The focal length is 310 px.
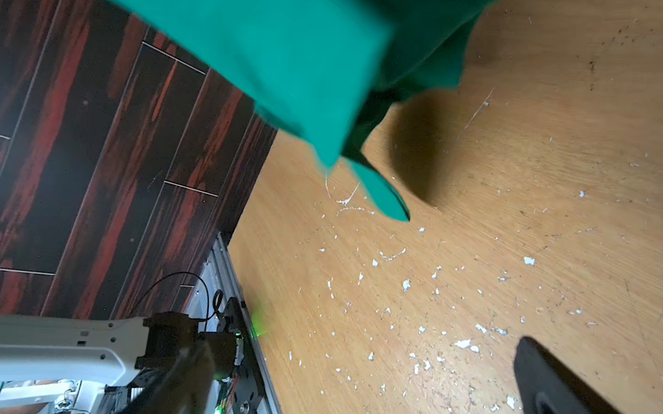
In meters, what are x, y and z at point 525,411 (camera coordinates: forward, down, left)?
(0.089, 0.054, -0.056)

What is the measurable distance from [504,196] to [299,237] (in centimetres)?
30.3

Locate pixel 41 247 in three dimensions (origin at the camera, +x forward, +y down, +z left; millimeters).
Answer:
(637, 66, 543)

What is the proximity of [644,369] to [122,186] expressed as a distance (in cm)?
76.5

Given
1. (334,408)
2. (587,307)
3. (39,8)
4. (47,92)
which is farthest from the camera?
(47,92)

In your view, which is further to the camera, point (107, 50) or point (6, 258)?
point (6, 258)

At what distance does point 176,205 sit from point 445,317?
624 mm

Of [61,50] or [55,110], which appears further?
[55,110]

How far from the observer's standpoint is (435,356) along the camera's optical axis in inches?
10.34

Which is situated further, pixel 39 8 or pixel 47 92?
pixel 47 92

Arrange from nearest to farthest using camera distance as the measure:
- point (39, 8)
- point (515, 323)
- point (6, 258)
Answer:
point (515, 323) → point (39, 8) → point (6, 258)

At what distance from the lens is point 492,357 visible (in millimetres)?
226

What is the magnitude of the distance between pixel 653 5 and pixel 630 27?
17 mm

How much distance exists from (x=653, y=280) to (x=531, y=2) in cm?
23.2

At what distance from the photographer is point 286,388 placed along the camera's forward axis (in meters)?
0.419

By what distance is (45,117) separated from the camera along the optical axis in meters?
0.552

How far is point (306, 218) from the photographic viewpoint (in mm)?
473

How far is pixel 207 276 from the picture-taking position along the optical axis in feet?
2.463

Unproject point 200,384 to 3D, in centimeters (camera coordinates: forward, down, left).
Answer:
(9.6, 4.7, 3.7)

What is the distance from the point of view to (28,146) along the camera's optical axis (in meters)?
0.560

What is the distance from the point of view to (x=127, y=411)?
0.074 metres

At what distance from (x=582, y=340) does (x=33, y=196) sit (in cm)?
80.1

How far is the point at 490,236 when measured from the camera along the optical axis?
244mm
